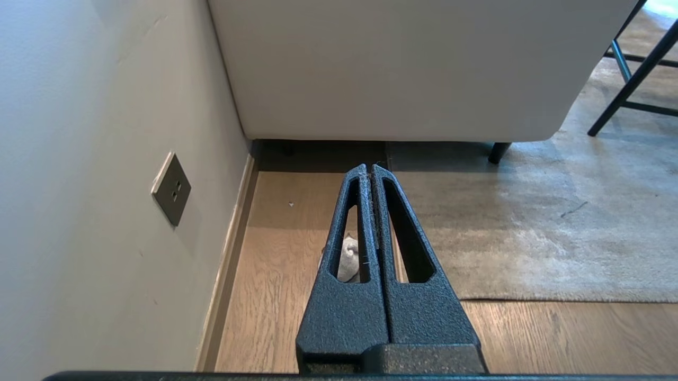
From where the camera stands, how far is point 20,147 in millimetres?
278

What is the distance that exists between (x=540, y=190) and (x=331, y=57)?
2.332ft

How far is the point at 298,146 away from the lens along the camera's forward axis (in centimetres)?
112.5

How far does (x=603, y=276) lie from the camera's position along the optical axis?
829mm

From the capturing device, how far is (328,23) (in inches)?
27.13

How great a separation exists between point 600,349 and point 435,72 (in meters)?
0.692

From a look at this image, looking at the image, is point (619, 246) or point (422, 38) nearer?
point (422, 38)

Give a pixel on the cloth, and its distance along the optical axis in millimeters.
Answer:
[349,258], 735 millimeters

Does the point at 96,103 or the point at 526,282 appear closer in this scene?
the point at 96,103

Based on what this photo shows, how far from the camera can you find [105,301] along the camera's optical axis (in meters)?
0.387

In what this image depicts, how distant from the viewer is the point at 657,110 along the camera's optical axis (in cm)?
106.0

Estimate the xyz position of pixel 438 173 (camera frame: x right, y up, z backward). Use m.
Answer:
(0.299, 0.070, -1.037)

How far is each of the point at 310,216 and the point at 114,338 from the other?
1.912ft

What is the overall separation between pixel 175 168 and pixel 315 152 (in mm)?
610

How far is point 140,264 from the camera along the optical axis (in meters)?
0.454

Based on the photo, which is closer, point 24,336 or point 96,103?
point 24,336

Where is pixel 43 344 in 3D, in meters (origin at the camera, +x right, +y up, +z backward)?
(-0.262, -0.130, -0.307)

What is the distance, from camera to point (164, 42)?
19.77 inches
